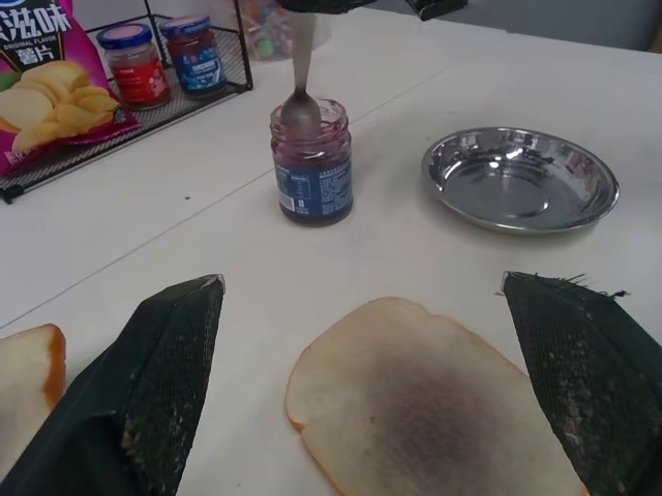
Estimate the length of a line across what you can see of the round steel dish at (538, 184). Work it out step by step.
Real span ≈ 13.8 cm
Opposite edges: (423, 166), (618, 197)
Span in pixels = sqrt((618 - 423)^2 + (197 - 166)^2) = 197 px
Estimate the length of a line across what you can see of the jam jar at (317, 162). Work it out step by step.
Real span ≈ 5.3 cm
Opposite edges: (275, 169), (351, 158)
Span in pixels = sqrt((351 - 275)^2 + (169 - 158)^2) = 77 px
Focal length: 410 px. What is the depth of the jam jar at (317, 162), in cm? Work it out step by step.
Depth = focal length * real span / span in pixels = 410 * 5.3 / 77 = 28.2 cm
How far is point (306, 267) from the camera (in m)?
0.283
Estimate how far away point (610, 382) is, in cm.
6.4
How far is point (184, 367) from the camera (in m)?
0.076
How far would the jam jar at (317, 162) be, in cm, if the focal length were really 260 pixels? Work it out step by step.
Depth = focal length * real span / span in pixels = 260 * 5.3 / 77 = 17.9 cm
